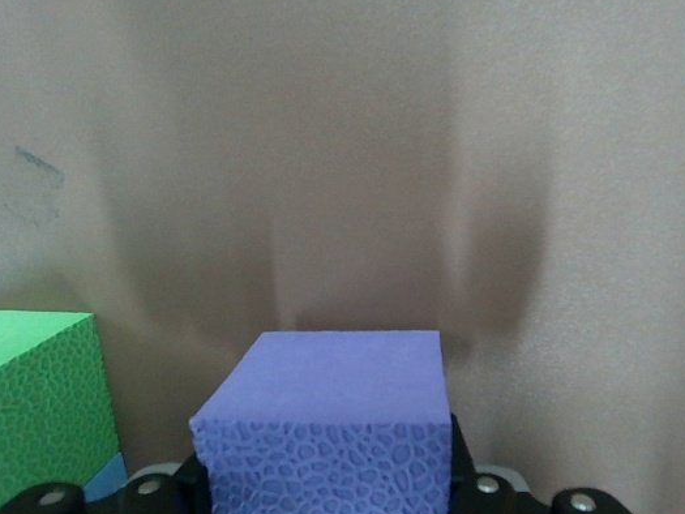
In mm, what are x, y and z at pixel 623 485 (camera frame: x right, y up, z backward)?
(99, -81, -170)

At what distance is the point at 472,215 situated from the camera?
158mm

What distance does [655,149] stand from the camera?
14.2 centimetres

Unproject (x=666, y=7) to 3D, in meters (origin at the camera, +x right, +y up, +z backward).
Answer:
(0.088, 0.068, -0.133)

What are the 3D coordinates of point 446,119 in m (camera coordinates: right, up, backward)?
(0.032, 0.042, -0.152)

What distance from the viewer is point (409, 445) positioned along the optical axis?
110 mm

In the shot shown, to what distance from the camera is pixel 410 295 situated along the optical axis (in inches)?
6.62

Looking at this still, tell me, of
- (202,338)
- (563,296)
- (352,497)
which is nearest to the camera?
(352,497)

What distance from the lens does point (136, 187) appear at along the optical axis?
0.586ft

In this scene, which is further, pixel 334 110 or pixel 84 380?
pixel 84 380

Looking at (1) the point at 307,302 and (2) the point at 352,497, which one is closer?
(2) the point at 352,497

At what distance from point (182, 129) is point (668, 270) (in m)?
0.162

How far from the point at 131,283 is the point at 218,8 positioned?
0.100 metres

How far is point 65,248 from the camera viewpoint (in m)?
0.190

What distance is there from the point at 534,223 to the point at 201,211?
11.0cm

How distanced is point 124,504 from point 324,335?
7.3 cm

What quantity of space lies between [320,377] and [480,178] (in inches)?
3.03

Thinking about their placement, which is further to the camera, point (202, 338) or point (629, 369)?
point (202, 338)

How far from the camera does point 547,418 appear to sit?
0.555ft

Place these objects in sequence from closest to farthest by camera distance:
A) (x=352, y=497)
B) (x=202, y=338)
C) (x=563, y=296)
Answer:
(x=352, y=497) → (x=563, y=296) → (x=202, y=338)

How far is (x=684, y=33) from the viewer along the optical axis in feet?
0.439

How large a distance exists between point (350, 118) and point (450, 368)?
3.54 inches

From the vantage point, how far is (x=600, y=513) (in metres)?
0.098
